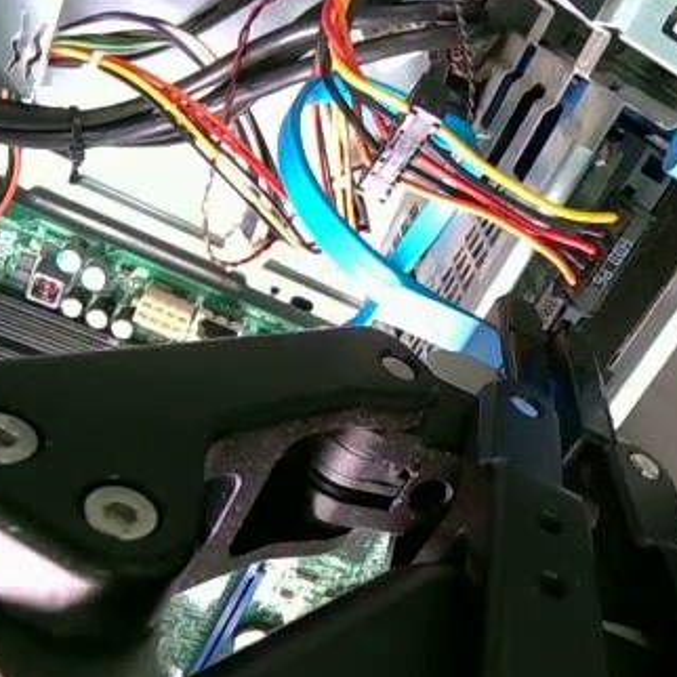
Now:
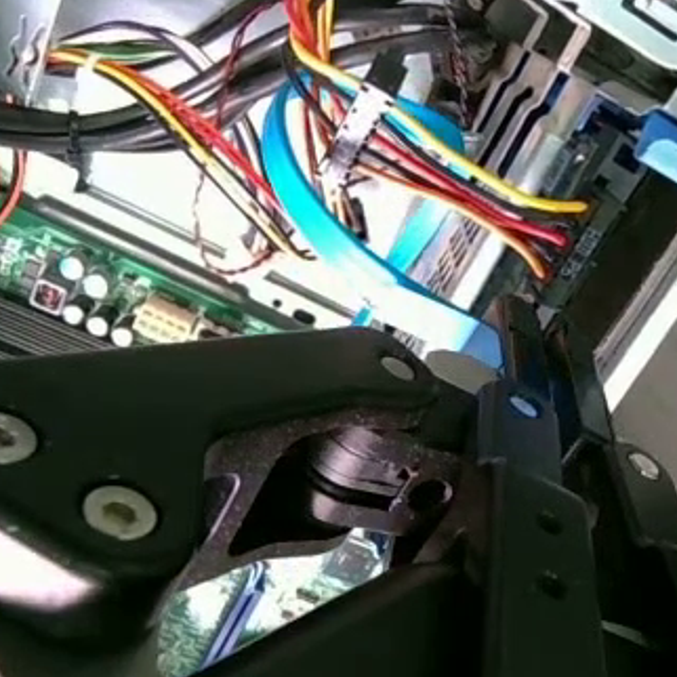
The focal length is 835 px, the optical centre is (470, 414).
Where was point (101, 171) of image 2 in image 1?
[95, 160]
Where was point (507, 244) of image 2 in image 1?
[537, 252]
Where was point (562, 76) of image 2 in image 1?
[579, 80]
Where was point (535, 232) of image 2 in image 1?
[565, 241]
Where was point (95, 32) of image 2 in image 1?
[91, 23]
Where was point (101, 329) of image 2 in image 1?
[101, 321]
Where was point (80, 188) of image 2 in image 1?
[74, 178]
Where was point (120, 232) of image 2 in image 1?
[116, 223]
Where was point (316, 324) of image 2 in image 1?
[314, 312]
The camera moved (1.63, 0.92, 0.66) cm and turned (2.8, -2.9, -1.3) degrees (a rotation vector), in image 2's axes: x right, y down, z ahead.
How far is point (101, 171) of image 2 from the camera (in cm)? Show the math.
In image 1: (95, 160)
Lens distortion: small
Corrected for the turn = (95, 160) rotated by (-2.8, 2.9, 1.3) degrees = (155, 201)
Disparity in x = 155 - 101 = 54 px
Pixels from centre = 155 - 470 = -315 px
Depth = (focal length · move right - pixels from centre · move ahead) / disparity = (835 · 1.63 - (-315) · 0.66) / 54 = (1361.05 - (-207.9)) / 54 = 1568.95 / 54 = 29.1 cm
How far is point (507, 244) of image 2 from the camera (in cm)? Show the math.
In image 1: (537, 252)
Lens distortion: small
Corrected for the turn = (537, 252) rotated by (-2.8, 2.9, 1.3) degrees = (582, 295)
Disparity in x = 582 - 507 = 75 px
Pixels from centre = 582 - 470 = 112 px
Depth = (focal length · move right - pixels from centre · move ahead) / disparity = (835 · 1.63 - 112 · 0.66) / 75 = (1361.05 - 73.92) / 75 = 1287.13 / 75 = 17.2 cm
